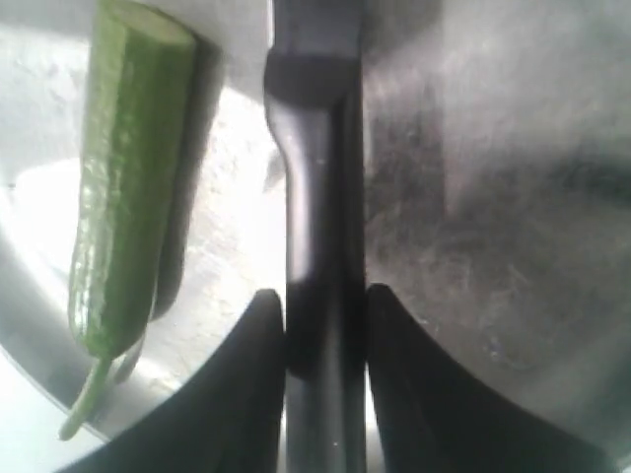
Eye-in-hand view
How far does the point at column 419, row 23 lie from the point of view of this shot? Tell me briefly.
Close to 0.124 m.

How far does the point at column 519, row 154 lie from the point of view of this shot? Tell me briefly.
Roughly 0.128 m.

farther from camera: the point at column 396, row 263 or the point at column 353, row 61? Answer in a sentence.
I'd go with the point at column 396, row 263.

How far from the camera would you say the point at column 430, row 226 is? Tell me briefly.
Close to 0.139 m.

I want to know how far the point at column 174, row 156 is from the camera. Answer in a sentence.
The camera is 0.132 m from the point at column 174, row 156.

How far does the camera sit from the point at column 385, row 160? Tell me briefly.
Looks like 0.136 m.

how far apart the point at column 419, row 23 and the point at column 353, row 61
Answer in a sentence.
They're about 0.031 m apart.

